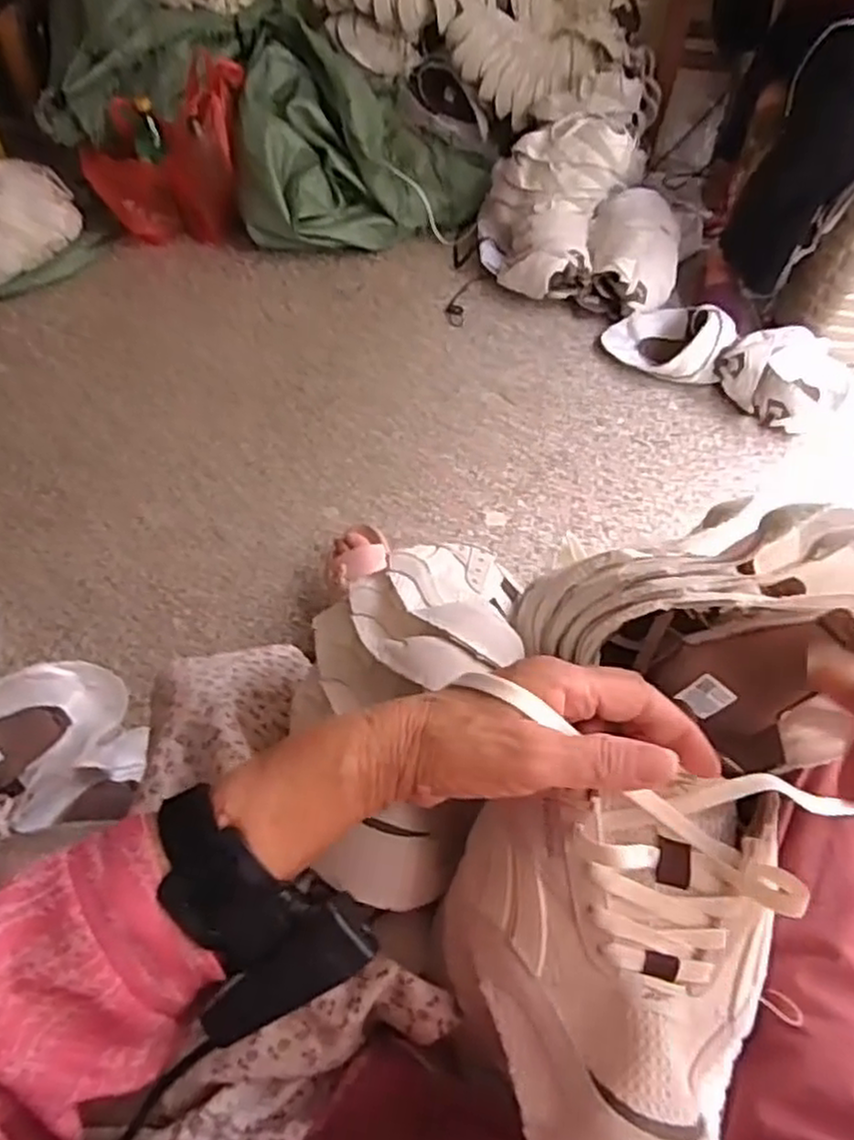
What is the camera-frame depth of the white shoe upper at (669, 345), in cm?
132.6
